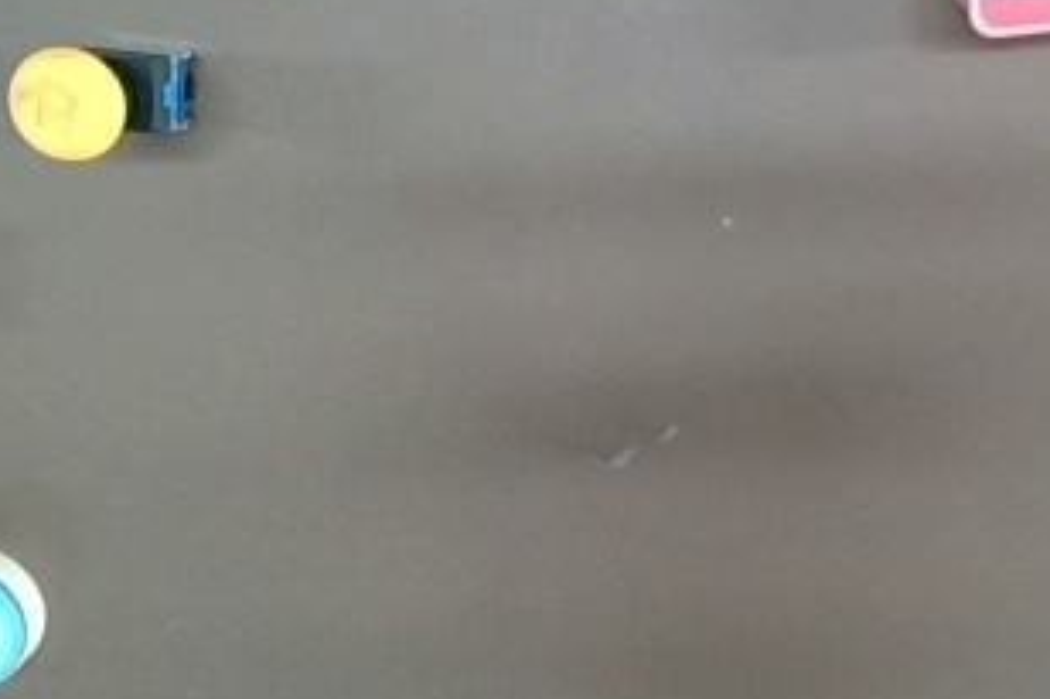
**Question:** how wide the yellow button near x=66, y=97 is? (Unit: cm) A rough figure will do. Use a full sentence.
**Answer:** To fit around the yellow button near x=66, y=97, the fingers should spread 4 centimeters.

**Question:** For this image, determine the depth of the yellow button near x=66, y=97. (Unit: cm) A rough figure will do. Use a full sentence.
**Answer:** The yellow button near x=66, y=97 appears at a camera distance of 45 centimeters.

